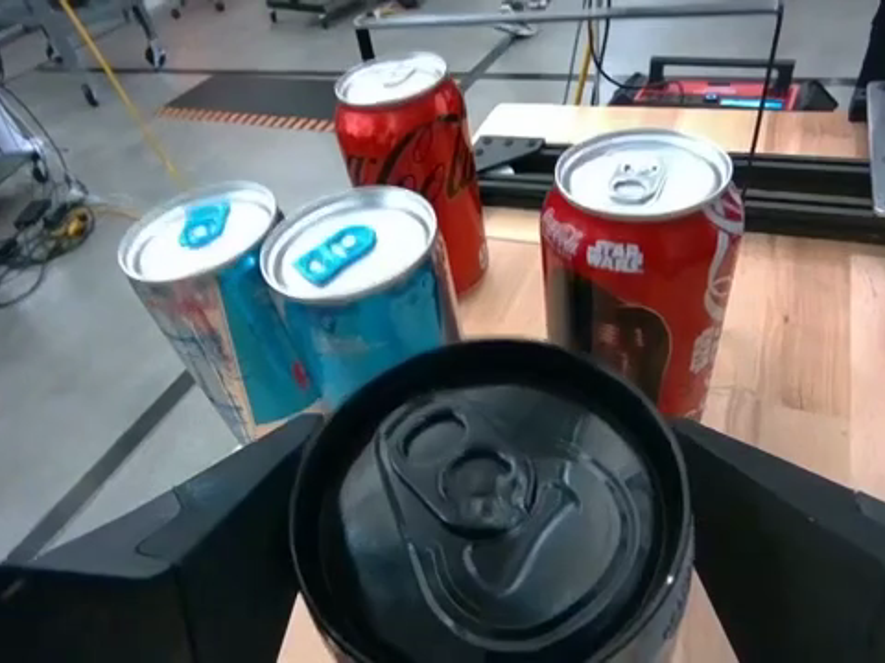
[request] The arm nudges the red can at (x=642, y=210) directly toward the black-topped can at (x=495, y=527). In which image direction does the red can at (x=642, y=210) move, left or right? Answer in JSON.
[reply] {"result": "left"}
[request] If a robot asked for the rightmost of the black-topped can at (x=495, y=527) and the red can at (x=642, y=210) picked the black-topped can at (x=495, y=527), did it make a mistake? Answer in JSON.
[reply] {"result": "yes"}
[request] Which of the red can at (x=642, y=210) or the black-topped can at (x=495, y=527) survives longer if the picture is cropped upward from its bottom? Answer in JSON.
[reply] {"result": "the red can"}
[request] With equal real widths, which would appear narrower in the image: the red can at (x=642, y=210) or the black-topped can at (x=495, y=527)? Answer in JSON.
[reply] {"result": "the red can"}
